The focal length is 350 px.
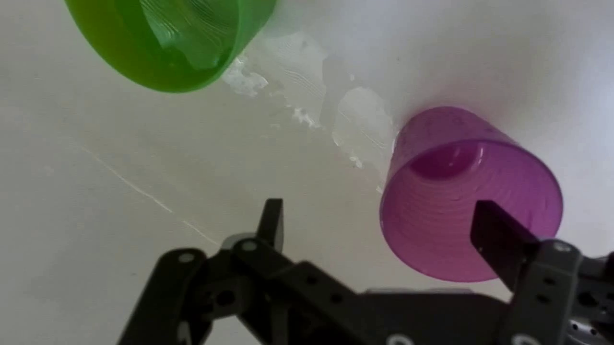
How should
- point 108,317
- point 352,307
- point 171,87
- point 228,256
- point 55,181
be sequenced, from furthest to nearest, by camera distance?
point 108,317
point 55,181
point 171,87
point 228,256
point 352,307

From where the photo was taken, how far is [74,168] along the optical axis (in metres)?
0.29

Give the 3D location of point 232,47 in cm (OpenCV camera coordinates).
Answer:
(-3.1, -5.0, 14.0)

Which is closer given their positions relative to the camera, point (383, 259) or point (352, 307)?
point (352, 307)

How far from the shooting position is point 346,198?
0.876ft

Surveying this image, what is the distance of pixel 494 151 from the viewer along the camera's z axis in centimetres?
21.3

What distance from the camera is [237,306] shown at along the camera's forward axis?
0.377 ft

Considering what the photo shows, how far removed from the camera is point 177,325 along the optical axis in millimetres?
81

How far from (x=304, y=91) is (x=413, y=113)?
0.07 metres

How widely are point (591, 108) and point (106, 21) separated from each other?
0.26m

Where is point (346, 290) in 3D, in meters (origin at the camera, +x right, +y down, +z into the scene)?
(0.009, 0.029, 0.088)

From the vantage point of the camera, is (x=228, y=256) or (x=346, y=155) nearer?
(x=228, y=256)

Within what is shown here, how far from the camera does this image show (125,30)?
6.35 inches

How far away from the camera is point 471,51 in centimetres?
20.5

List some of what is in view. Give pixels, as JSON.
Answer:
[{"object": "purple cup", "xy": [431, 225]}]

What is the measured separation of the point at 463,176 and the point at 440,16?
3.91 inches

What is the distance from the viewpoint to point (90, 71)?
25.9 centimetres

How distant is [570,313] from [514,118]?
0.547 feet
